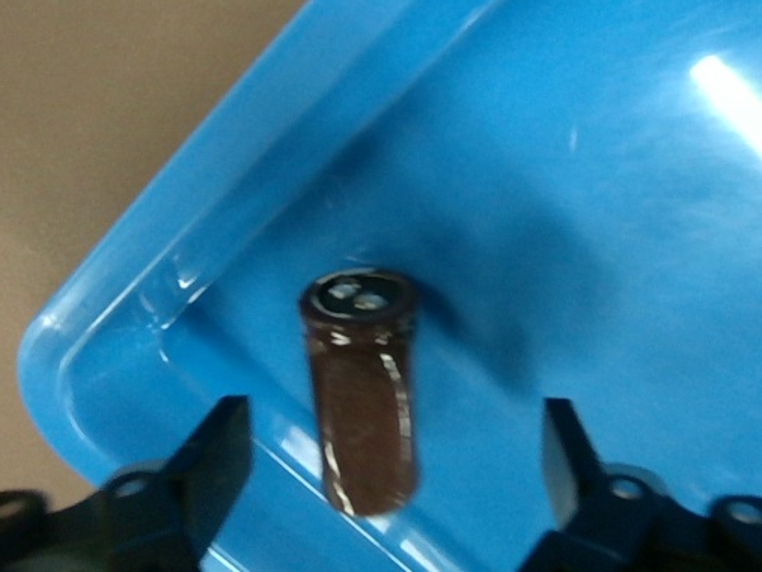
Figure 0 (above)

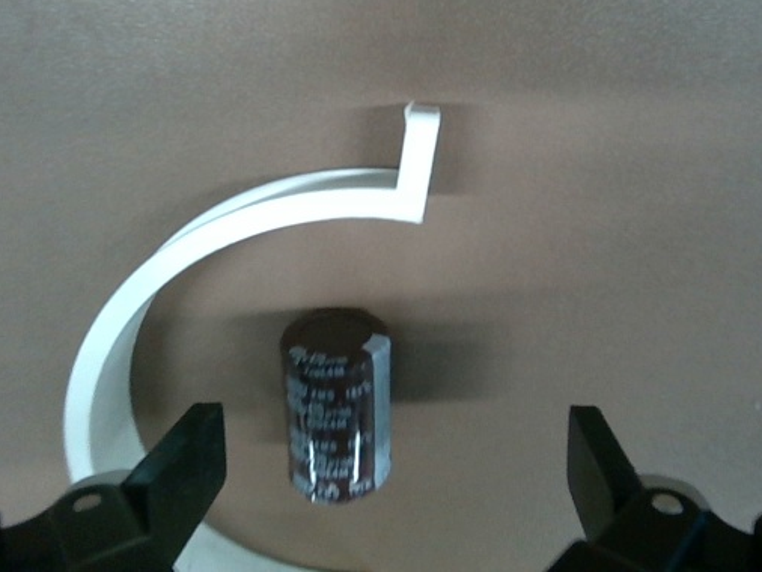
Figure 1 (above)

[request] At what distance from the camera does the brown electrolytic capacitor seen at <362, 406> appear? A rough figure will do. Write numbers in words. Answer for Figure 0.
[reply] Fourteen centimetres.
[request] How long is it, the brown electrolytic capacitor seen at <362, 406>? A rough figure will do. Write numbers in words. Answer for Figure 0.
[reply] Seven centimetres.
